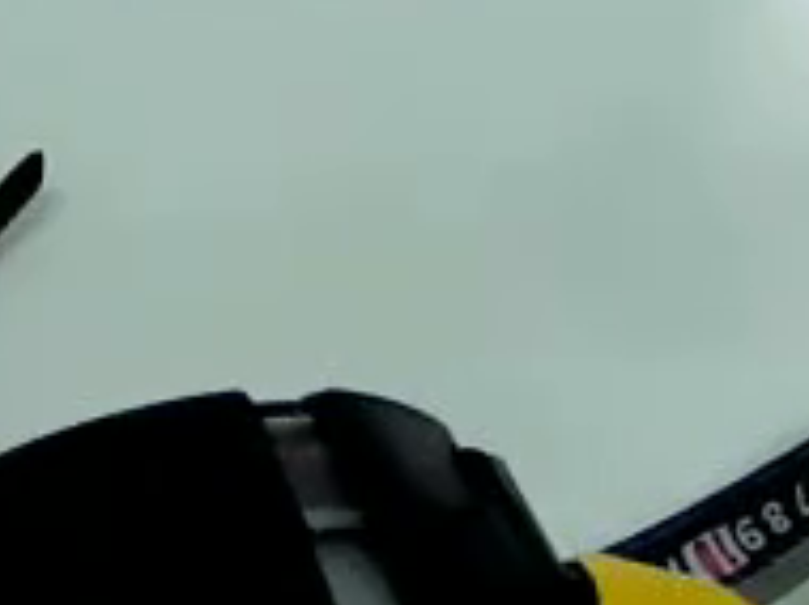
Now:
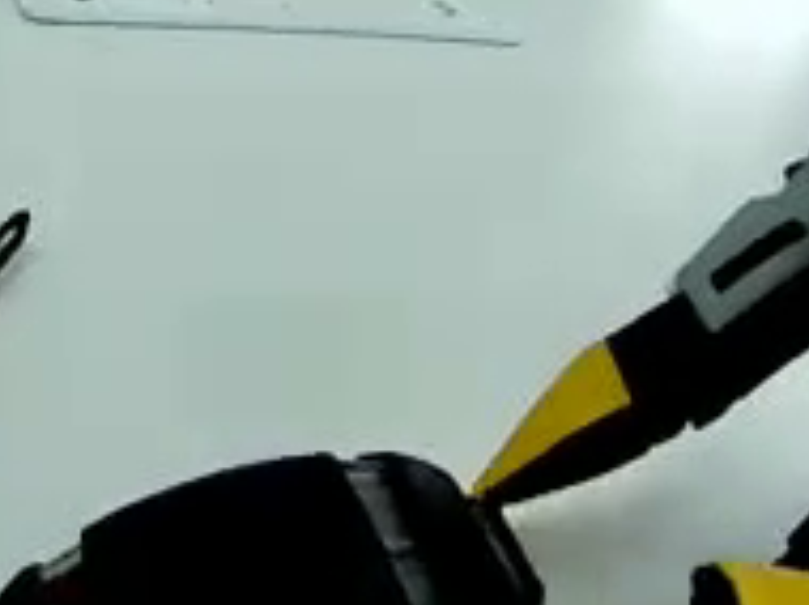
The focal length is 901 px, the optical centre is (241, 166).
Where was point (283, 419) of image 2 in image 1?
[329, 369]
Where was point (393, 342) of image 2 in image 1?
[472, 272]
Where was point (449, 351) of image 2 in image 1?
[540, 278]
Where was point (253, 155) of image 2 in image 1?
[318, 76]
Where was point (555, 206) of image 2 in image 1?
[673, 108]
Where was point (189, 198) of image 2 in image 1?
[239, 127]
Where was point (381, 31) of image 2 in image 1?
out of view
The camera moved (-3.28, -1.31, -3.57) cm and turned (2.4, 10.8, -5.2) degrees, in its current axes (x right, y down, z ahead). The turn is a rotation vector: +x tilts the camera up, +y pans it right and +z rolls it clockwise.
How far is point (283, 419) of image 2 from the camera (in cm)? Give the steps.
Same point in image 1: (329, 369)
Lens distortion: small
Without the rotation = (329, 369) rotated by (-2.4, -10.8, 5.2) degrees = (138, 409)
Disparity in x = 138 - 283 = -145 px
Pixels from centre = 138 - 241 = -103 px
Depth = (focal length * move right - pixels from centre * move ahead) / disparity = (901 * (-3.28) - (-103) * (-3.57)) / (-145) = (-2955.28 - 367.71) / (-145) = -3322.99 / (-145) = 22.9 cm
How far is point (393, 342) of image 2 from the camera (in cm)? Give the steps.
Same point in image 1: (472, 272)
Lens distortion: small
Without the rotation = (472, 272) rotated by (-2.4, -10.8, 5.2) degrees = (287, 319)
Disparity in x = 287 - 393 = -106 px
Pixels from centre = 287 - 241 = 46 px
Depth = (focal length * move right - pixels from centre * move ahead) / disparity = (901 * (-3.28) - 46 * (-3.57)) / (-106) = (-2955.28 - (-164.22)) / (-106) = -2791.06 / (-106) = 26.3 cm
